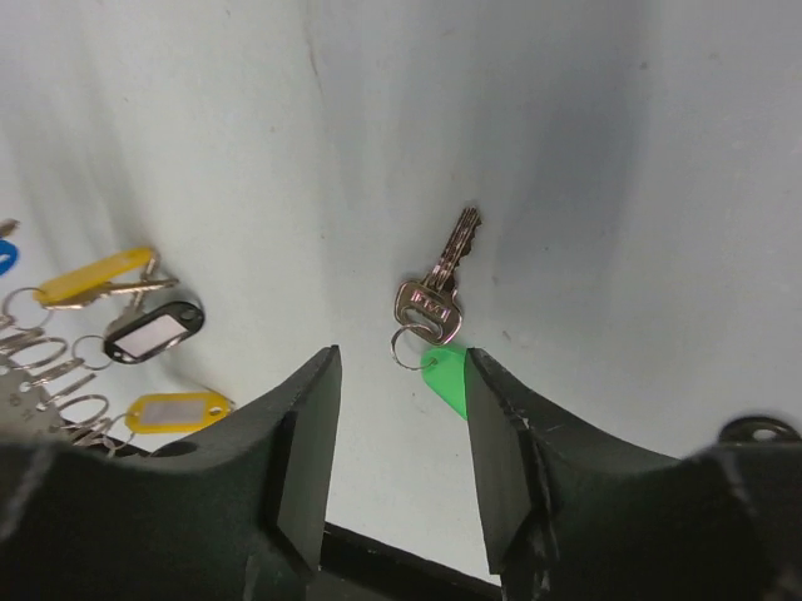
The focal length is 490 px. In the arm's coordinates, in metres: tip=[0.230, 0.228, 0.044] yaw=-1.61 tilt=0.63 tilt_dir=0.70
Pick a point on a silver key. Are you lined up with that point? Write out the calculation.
Silver key: at (430, 297)
Going straight down, the gripper lands at: (441, 318)
Gap right in the picture ~ -0.004 m
Gap up in the picture ~ 0.008 m
Picture right, in the arm's axes = (cos(yaw), sin(yaw)) = (cos(-1.61), sin(-1.61)) = (-0.039, -0.999)
Picture up, in the arm's axes = (-sin(yaw), cos(yaw)) = (0.999, -0.039)
Move = gap right * picture right + gap up * picture up = -0.004 * (-0.039, -0.999) + 0.008 * (0.999, -0.039) = (0.008, 0.004) m
New position = tip + move = (0.230, 0.228) + (0.008, 0.004) = (0.238, 0.232) m
Length of the move = sqrt(0.008**2 + 0.004**2) = 0.009 m
Lined up (within 0.02 m)? 0.009 < 0.02, so yes
